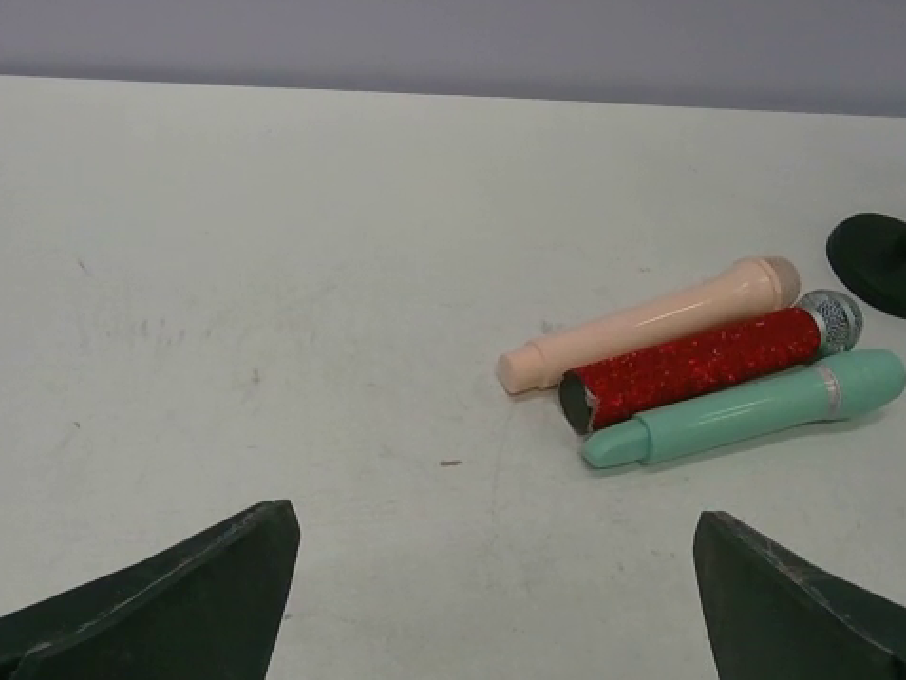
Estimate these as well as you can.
- the mint green microphone at <844, 386>, width
[a] 0.058 metres
[b] 0.032 metres
- [b]
- Not the length, the width: how wide is the glittery red microphone at <603, 392>?
[a] 0.022 metres
[b] 0.037 metres
[c] 0.063 metres
- [b]
- In terms of distance to the camera, which is greater: the pale pink microphone at <755, 287> or the stand at <886, 257>?
[a] the stand
[b] the pale pink microphone
- [a]
- The glittery red microphone at <603, 392> from the pale pink microphone at <755, 287>, distance?
[a] 0.099 metres
[b] 0.152 metres
[c] 0.064 metres
- [b]
